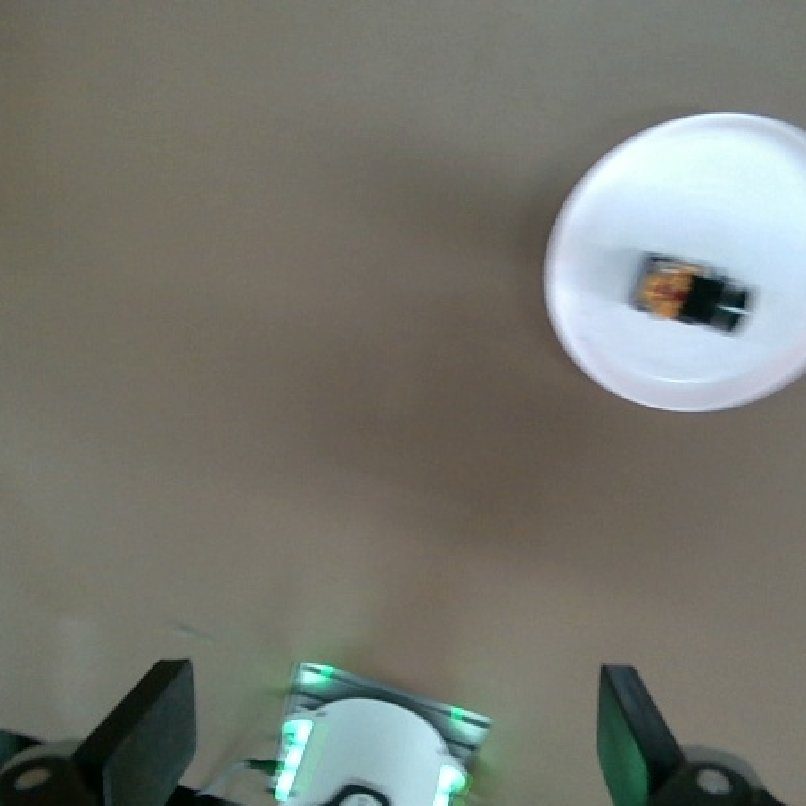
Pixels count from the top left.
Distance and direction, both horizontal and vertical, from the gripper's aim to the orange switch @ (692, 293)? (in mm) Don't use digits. One hundred sixty-two millimetres to the right, one hundred thirteen millimetres up
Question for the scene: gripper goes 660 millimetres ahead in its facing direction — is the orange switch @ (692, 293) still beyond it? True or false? False
